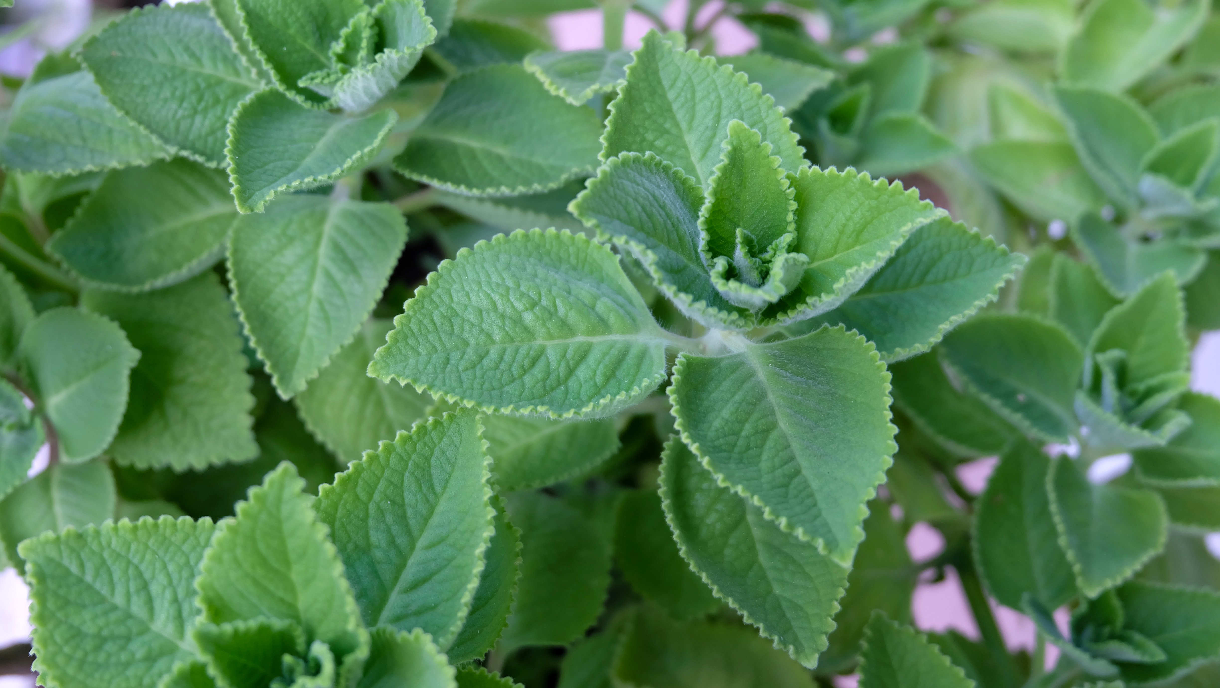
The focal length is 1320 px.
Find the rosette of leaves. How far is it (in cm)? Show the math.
Position in the image: (730, 350)
Opposite edges: (515, 233), (891, 453)
Span in the image = √((891 − 515)² + (453 − 233)²) = 436 px
Real span ≈ 8.9 cm
Depth = focal length × real span ÷ span in the image = 1320 × 8.9 ÷ 436 = 26.9 cm
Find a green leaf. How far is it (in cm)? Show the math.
Position in the image: (530, 329)
Opposite edges: (391, 332), (661, 332)
Span in the image = 661 − 391 = 270 px
Real span ≈ 5.5 cm
Depth = focal length × real span ÷ span in the image = 1320 × 5.5 ÷ 270 = 26.9 cm
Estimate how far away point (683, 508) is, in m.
0.29
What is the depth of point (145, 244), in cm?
33.4
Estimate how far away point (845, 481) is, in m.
0.25
